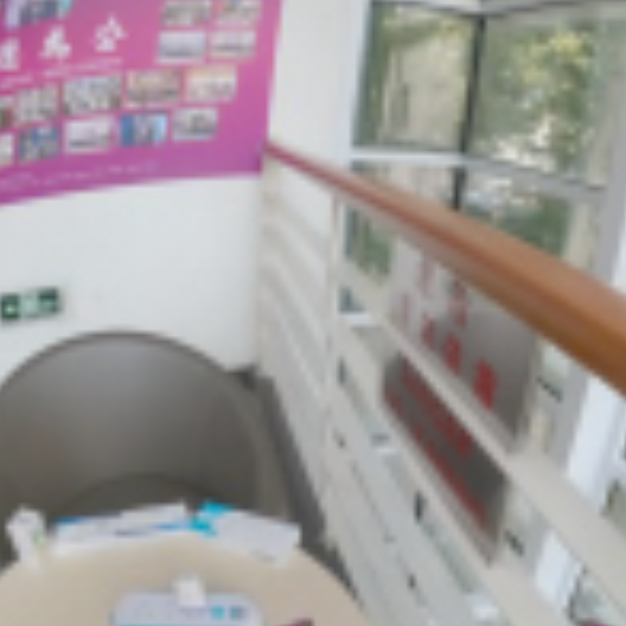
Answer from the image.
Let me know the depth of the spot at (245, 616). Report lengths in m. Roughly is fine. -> 0.6 metres
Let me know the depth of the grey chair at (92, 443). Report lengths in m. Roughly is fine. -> 1.3 metres
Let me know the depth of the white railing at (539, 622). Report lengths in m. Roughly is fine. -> 0.5 metres
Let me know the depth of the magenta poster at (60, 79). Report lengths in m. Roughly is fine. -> 2.0 metres
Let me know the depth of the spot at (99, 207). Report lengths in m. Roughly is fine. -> 2.3 metres
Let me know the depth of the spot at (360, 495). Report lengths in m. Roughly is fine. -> 1.2 metres
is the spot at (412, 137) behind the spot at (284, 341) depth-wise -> yes
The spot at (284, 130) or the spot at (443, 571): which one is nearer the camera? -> the spot at (443, 571)
